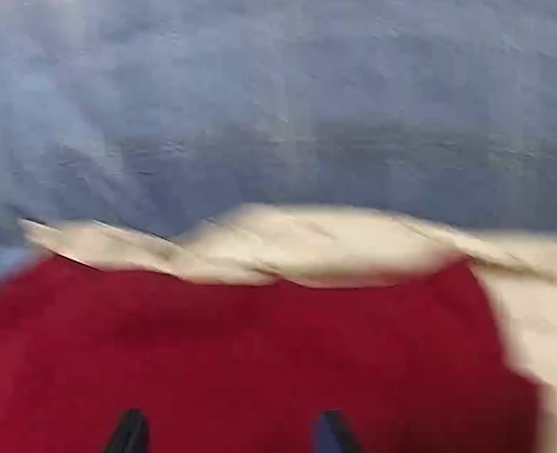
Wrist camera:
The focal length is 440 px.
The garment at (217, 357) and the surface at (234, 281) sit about 6.3 cm from each other.
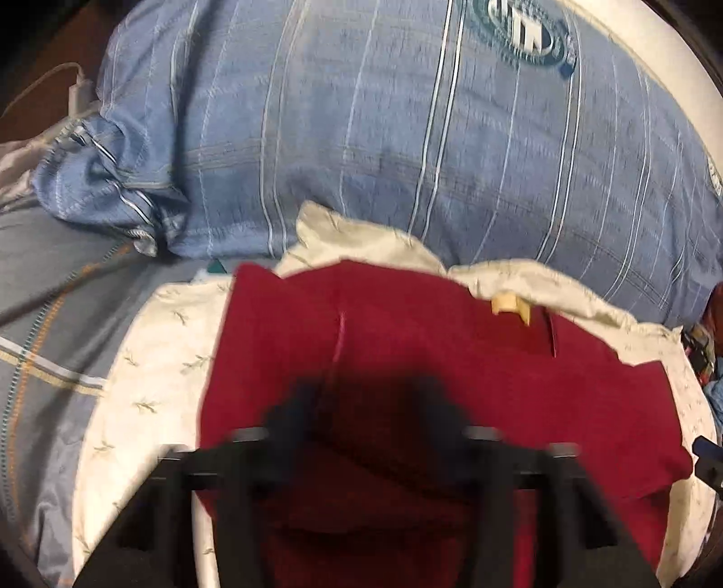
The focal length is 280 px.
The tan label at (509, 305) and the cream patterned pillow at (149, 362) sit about 29.2 cm from each other.
